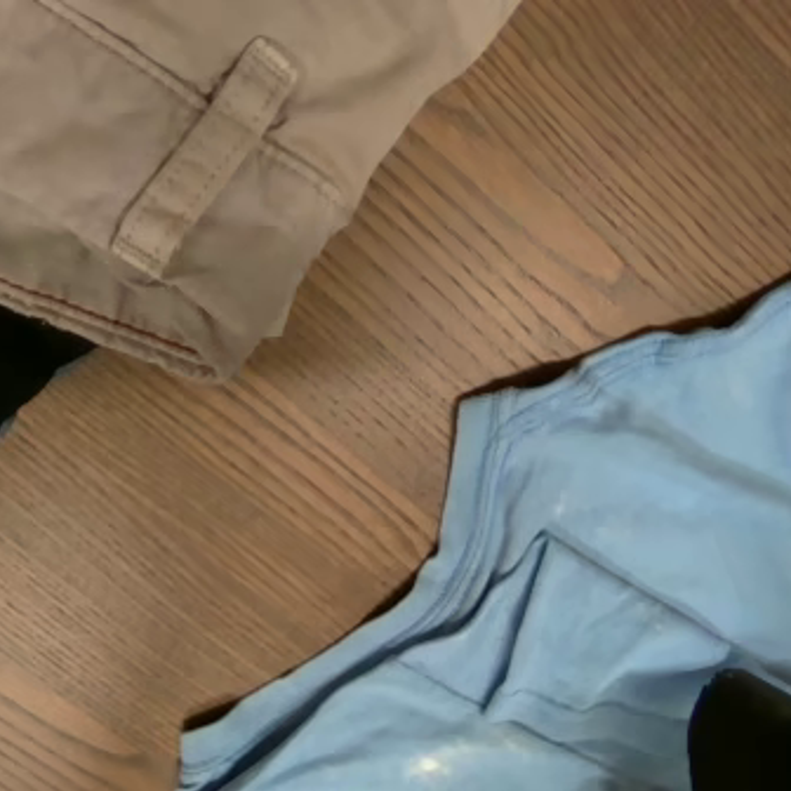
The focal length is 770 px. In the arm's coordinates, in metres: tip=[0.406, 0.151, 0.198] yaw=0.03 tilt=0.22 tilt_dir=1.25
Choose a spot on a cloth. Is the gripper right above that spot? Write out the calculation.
Cloth: pixel (775, 502)
Spot straight below the gripper: (296, 381)
Gap right in the image ≈ 0.198 m
Gap up in the image ≈ -0.051 m
Image right, in the arm's axes = (cos(yaw), sin(yaw)) = (cos(0.03), sin(0.03)) = (1.000, 0.030)
Image up, in the arm's axes = (-sin(yaw), cos(yaw)) = (-0.030, 1.000)
Move = gap right * image right + gap up * image up = 0.198 * (1.000, 0.030) + (-0.051) * (-0.030, 1.000) = (0.200, -0.045) m
Target = tip + move = (0.406, 0.151) + (0.200, -0.045) = (0.606, 0.106) m
Distance to move = sqrt(0.200^2 + (-0.045)^2) = 0.205 m
Lined up (within 0.02 m)? 0.205 >= 0.02, so no
